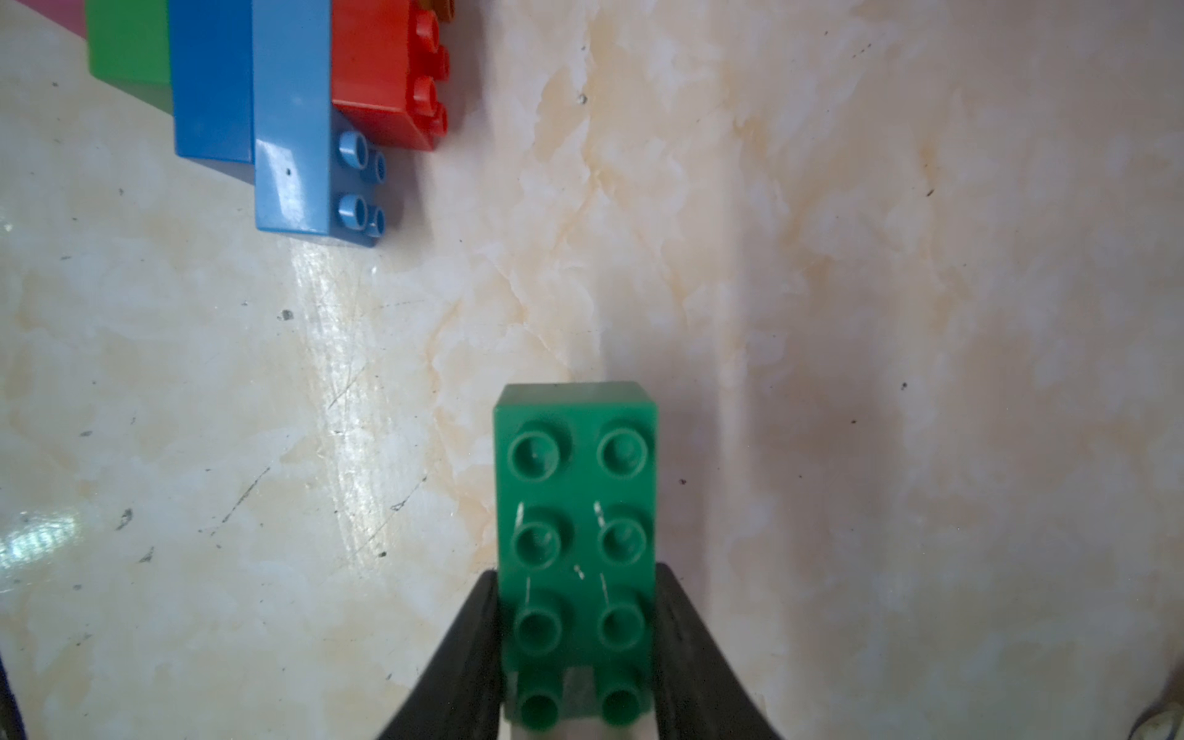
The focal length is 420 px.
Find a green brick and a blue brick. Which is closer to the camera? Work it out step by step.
Green brick: at (573, 433), depth ≈ 8.2 cm
Blue brick: at (207, 24), depth ≈ 10.4 cm
Comparison: 8.2 < 10.4
Closer to the camera: green brick
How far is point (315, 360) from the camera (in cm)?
14.6
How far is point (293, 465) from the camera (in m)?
0.15
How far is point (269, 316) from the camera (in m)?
0.14
